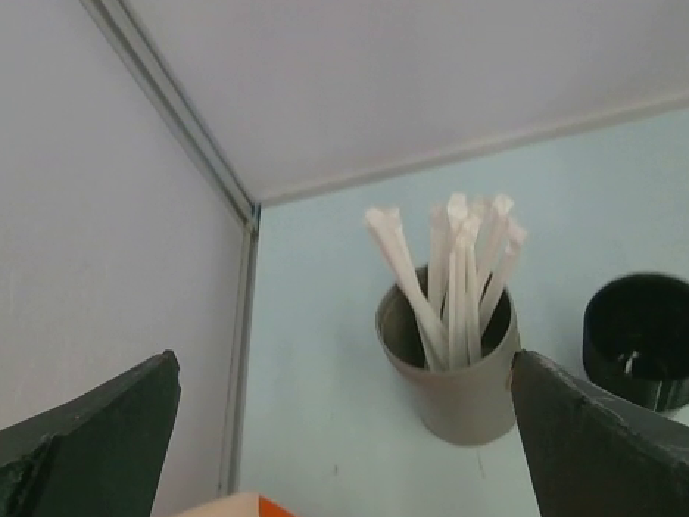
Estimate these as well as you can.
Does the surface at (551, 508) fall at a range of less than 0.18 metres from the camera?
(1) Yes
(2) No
1
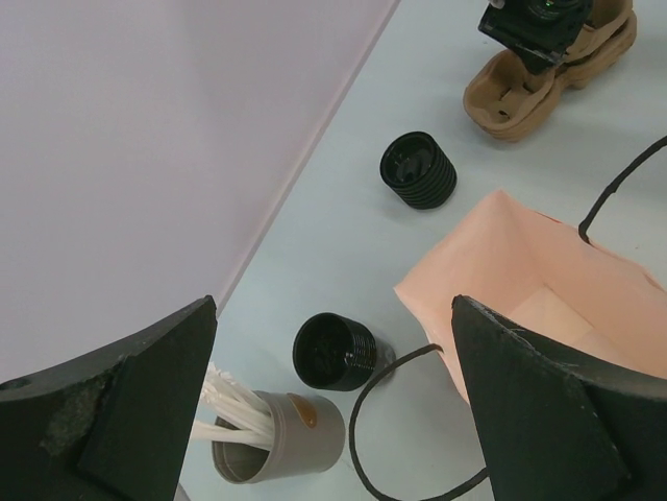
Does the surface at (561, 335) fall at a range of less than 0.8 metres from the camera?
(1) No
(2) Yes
2
